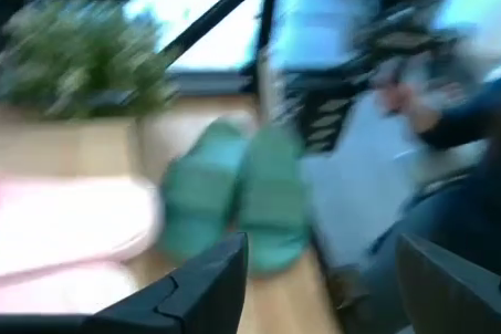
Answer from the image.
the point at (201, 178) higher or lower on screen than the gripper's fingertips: higher
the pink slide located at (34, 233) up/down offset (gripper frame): 7.6cm down
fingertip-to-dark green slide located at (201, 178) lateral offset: 13.7cm left
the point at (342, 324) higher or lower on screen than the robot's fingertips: lower
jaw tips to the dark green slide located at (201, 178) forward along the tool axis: 37.5cm
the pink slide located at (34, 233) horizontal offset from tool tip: 21.5cm left
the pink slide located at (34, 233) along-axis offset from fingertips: 15.5cm
